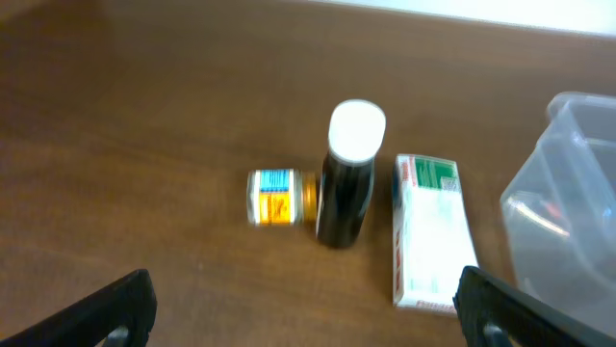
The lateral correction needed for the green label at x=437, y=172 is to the right.
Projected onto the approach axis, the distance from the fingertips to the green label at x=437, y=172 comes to 16.1 centimeters.
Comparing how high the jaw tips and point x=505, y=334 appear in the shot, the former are higher.
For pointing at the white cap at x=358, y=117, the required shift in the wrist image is up.
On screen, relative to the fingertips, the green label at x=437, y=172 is higher.
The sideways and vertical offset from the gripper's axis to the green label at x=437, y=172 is 10.6 centimeters to the right and 3.9 centimeters down.
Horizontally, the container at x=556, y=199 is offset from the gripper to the right.
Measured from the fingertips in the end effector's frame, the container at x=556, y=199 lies 16.3 centimeters to the right, 3.2 centimeters down and 10.5 centimeters forward.
